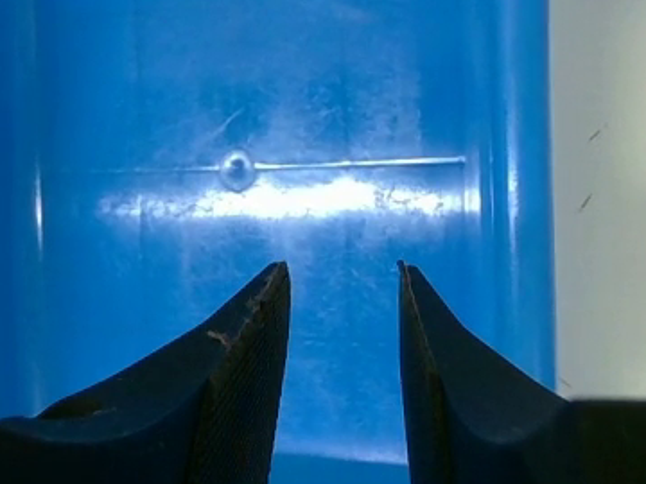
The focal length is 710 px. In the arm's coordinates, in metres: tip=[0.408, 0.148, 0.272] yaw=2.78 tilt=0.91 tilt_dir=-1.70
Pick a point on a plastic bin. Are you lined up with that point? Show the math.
Plastic bin: at (36, 47)
Spot straight below the gripper: (488, 227)
Offset right in the picture: about -0.293 m
Offset up in the picture: about 0.114 m
Picture right, in the arm's axes = (cos(yaw), sin(yaw)) = (cos(2.78), sin(2.78)) = (-0.935, 0.354)
Picture up, in the arm's axes = (-sin(yaw), cos(yaw)) = (-0.354, -0.935)
Move = offset right * picture right + offset up * picture up = -0.293 * (-0.935, 0.354) + 0.114 * (-0.354, -0.935) = (0.234, -0.210) m
Goal = tip + move = (0.408, 0.148) + (0.234, -0.210) = (0.642, -0.062) m
Length of the move = sqrt(0.234^2 + (-0.210)^2) = 0.314 m
Lined up (within 0.02 m)? 0.314 >= 0.02, so no
